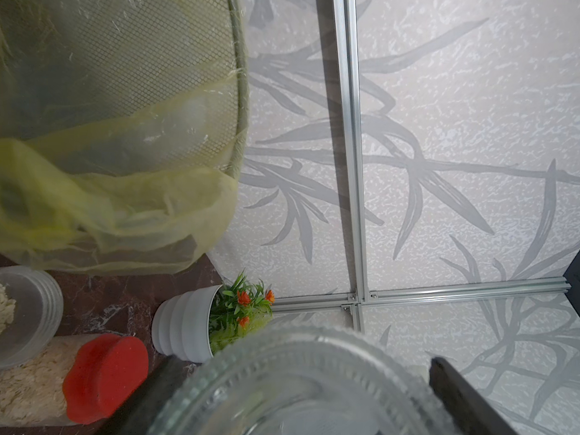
| the white flower pot at <184, 325> observed depth | 48.8 cm |
| the surface at <560, 197> depth | 56.0 cm |
| depth reading for the red-capped jar at <58, 390> | 26.1 cm |
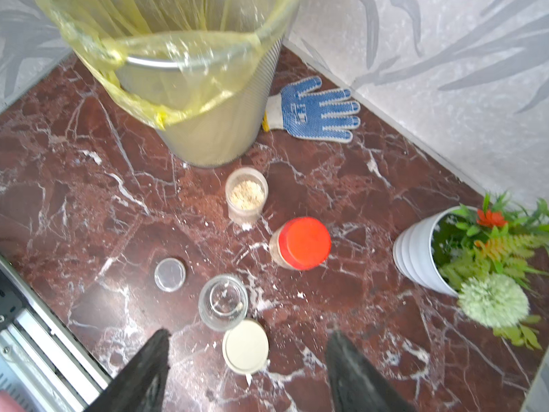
| the white flower pot at <416, 250> observed depth | 40.0 cm |
| the surface at <57, 157> depth | 42.2 cm |
| depth reading for the surface at <4, 145> | 41.0 cm |
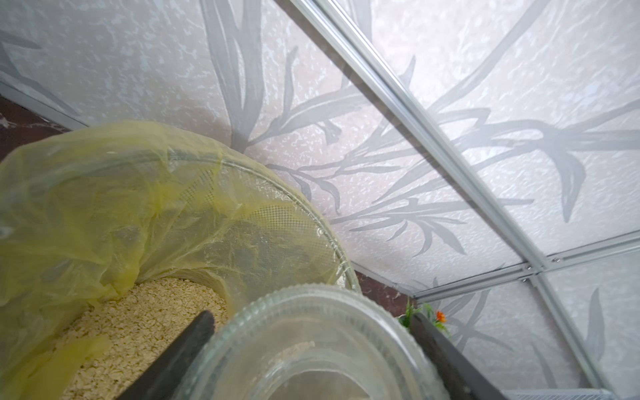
| the surface at <105, 205> observed depth | 15.1 cm |
| the surface at <209, 145> depth | 18.6 cm |
| depth reading for the surface at <346, 279> | 23.3 cm |
